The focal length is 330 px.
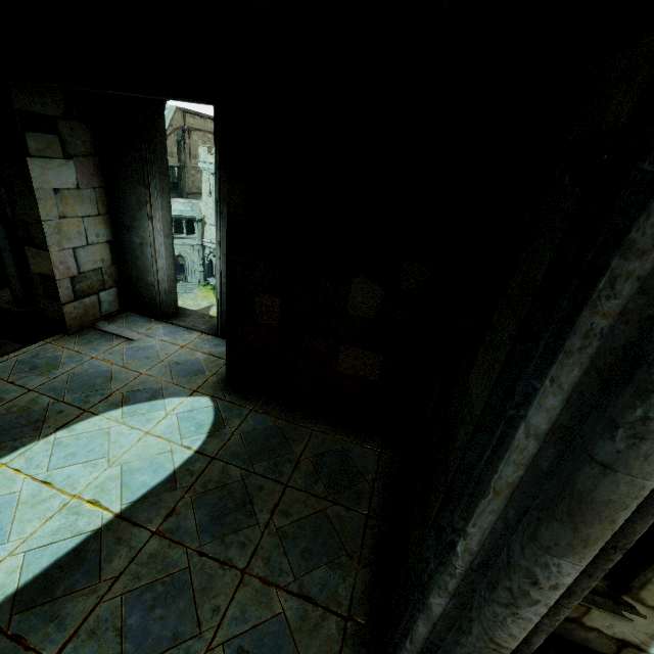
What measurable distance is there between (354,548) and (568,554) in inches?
108

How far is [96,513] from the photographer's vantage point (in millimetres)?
3146

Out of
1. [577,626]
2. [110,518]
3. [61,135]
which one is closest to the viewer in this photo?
[577,626]

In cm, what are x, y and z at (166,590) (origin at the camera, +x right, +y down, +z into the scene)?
(-132, 216, 269)

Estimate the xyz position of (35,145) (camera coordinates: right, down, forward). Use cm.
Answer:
(-405, -252, 454)

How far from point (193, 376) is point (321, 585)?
11.3 feet

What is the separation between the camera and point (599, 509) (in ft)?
2.80

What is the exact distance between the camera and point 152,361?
540 centimetres

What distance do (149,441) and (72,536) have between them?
1.15 metres

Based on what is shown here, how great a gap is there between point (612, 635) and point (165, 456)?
4.13m

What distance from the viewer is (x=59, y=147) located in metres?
4.83

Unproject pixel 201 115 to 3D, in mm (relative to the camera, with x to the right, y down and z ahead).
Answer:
(-16114, -27164, 42094)

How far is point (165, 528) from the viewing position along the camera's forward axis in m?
3.11

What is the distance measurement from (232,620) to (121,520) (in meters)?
1.42

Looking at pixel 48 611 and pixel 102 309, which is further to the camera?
pixel 102 309

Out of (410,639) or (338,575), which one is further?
(338,575)

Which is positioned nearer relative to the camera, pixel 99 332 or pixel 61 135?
pixel 61 135

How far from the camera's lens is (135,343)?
578 centimetres

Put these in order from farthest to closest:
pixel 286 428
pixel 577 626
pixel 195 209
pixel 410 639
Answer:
1. pixel 195 209
2. pixel 286 428
3. pixel 577 626
4. pixel 410 639

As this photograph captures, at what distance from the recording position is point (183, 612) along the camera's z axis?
8.45 feet

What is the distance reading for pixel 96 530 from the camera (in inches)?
118

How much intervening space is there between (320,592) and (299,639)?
14.0 inches

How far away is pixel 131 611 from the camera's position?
2.54 metres
